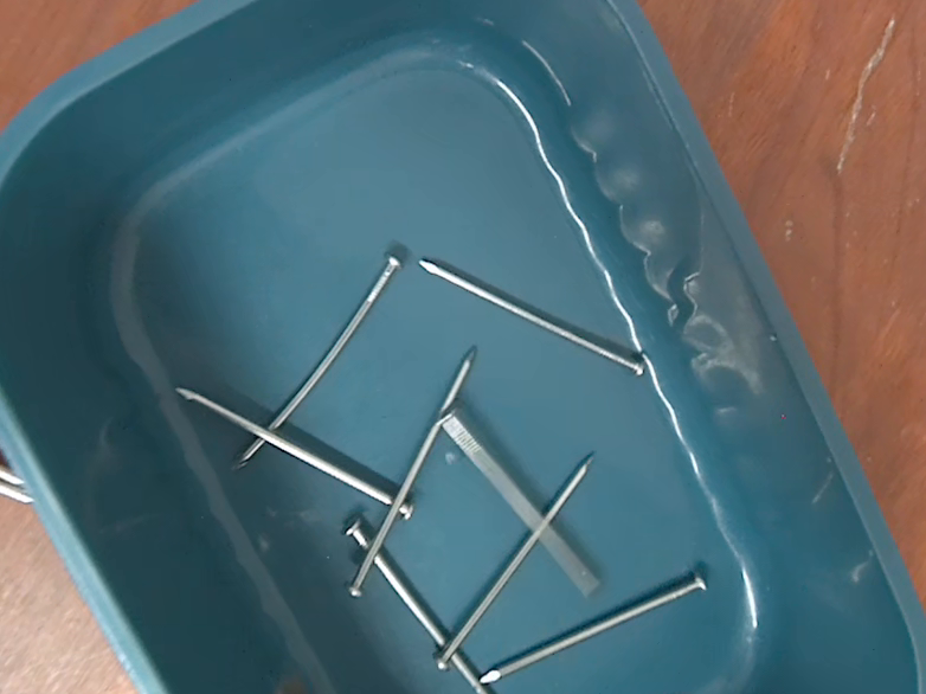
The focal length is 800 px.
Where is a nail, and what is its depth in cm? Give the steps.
Position in the image: (675, 591)
Edges: (484, 682), (702, 578)
Apparent size = sqrt((702 - 484)^2 + (682 - 578)^2) = 242 px
Physical size: about 7.6 cm
Depth = focal length * physical size / apparent size = 800 * 7.6 / 242 = 25.1 cm
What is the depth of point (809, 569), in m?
0.234
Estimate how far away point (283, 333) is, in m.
0.233
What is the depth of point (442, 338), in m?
0.242
